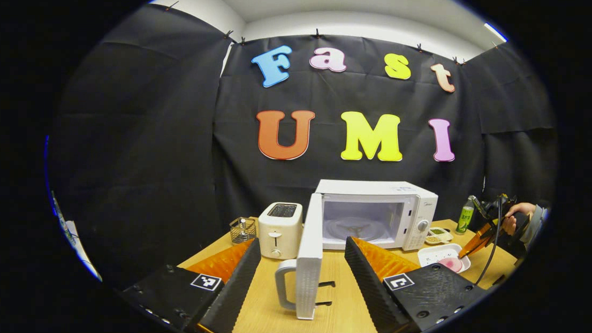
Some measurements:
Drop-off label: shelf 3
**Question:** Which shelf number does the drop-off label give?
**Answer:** The label gives shelf 3.

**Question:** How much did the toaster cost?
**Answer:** I can't tell the toaster's price from the photo.

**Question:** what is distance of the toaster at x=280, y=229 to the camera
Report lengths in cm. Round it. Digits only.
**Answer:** 43

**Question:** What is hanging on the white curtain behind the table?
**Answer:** The curtain is black; colorful letters hang on it.

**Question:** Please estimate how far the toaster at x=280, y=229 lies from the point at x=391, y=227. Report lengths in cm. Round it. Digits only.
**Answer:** 38

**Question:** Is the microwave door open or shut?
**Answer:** The microwave door is open.

